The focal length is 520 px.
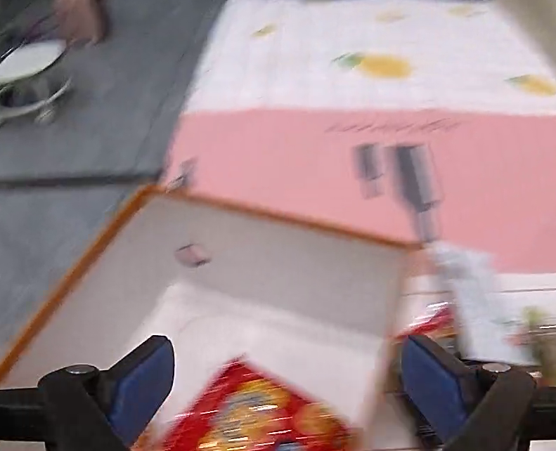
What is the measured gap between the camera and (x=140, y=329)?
0.421 metres

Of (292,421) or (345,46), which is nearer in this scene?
(292,421)

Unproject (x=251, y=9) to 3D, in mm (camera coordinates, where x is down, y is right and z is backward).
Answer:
(-416, -51, -953)

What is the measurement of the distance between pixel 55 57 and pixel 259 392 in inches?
54.46

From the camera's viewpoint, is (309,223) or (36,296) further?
(36,296)

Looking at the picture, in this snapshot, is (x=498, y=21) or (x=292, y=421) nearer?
(x=292, y=421)

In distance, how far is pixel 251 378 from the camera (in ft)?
1.116

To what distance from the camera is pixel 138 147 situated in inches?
52.00

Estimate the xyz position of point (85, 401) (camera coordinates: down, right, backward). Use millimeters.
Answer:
(31, -34, -85)

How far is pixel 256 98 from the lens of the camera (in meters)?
0.696

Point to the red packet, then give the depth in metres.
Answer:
(264, 426), 0.312 metres

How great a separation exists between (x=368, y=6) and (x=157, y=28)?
1225 mm

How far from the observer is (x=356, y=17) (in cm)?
89.4

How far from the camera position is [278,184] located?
1.837ft

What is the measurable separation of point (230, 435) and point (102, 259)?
5.83 inches

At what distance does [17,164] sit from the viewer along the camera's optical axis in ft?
4.277

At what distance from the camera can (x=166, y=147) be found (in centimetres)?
131.7

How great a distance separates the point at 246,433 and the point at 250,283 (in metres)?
0.135
